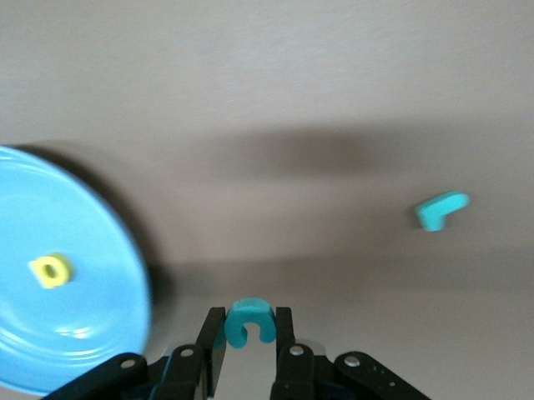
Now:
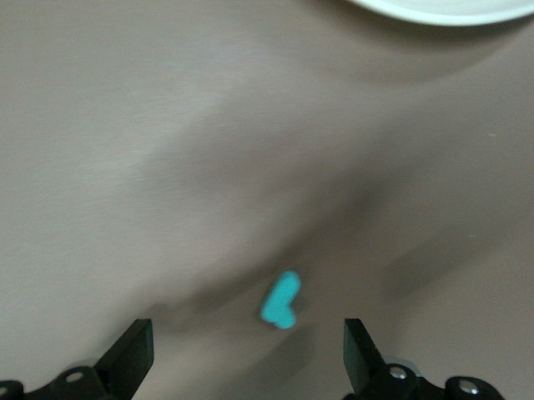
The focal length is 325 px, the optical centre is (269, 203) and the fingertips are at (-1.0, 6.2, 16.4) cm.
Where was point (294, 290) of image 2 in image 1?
[459, 205]
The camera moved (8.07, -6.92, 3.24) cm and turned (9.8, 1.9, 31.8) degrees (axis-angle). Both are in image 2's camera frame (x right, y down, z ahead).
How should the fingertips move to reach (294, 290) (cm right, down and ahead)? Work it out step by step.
Same point in image 1: (459, 205)
Lens distortion: small
With the camera's turn undone = (459, 205) rotated by (-9.8, -1.9, -31.8) degrees = (432, 162)
Disparity in x = 432 - 294 = 138 px
Pixels from centre = 432 - 269 = 163 px
Depth = (focal length * move right - pixels from centre * move ahead) / disparity = (325 * 8.07 - 163 * 3.24) / 138 = (2622.75 - 528.12) / 138 = 2094.63 / 138 = 15.2 cm
Right of the camera = (x - centre x) * depth / focal length = (294 - 269) * 15.2 / 325 = 1.2 cm
Down from the camera = (y - centre y) * depth / focal length = (290 - 203) * 15.2 / 325 = 4.1 cm
Offset = (right, down, depth) - fingertips = (1.2, 4.1, 15.2) - (-1.0, 6.2, 16.4) = (2.2, -2.1, -1.2) cm
Between the fingers? no
